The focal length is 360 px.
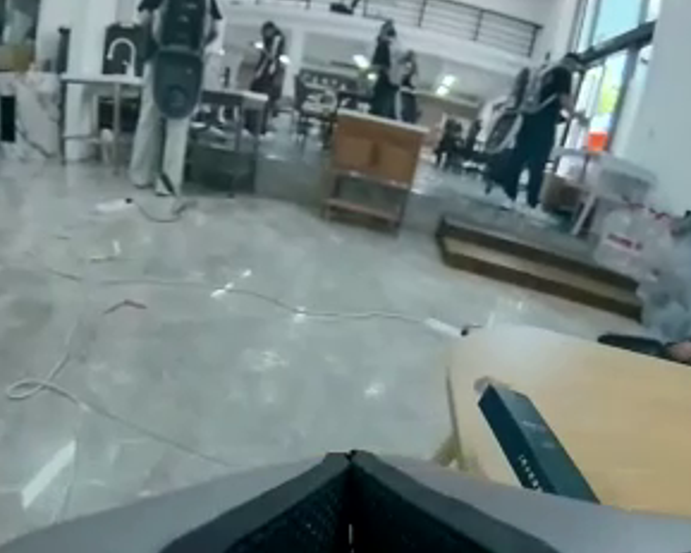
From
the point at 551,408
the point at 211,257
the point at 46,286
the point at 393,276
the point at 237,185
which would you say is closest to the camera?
the point at 551,408

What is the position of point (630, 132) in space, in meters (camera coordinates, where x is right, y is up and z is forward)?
(3.034, 1.528, 3.148)

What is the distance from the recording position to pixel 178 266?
1411mm

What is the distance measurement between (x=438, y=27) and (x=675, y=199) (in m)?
4.47

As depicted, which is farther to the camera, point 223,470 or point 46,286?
point 46,286

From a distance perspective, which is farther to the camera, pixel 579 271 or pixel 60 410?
pixel 579 271

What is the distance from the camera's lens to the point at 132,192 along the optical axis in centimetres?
218.6

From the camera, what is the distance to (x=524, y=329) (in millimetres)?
521

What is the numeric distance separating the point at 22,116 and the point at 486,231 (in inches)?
150.89

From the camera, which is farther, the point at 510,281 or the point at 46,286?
the point at 510,281

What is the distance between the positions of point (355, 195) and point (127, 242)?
165.5cm

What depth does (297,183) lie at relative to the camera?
2.77 m

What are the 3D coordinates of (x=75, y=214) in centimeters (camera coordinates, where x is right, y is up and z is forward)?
(-145.2, 33.6, 166.7)

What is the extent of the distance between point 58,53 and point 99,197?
84.76 inches

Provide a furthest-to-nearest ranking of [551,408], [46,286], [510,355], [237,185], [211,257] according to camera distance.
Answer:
[237,185] > [211,257] > [46,286] > [510,355] > [551,408]

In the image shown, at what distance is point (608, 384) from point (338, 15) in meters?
6.25

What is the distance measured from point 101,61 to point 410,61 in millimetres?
2986

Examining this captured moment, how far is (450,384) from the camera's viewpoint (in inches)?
14.71

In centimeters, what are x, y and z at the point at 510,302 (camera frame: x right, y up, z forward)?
(88.0, -14.1, 184.0)

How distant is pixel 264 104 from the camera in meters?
2.50

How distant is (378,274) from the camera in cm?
180.7

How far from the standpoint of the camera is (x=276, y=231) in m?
2.06

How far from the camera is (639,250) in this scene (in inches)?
88.06
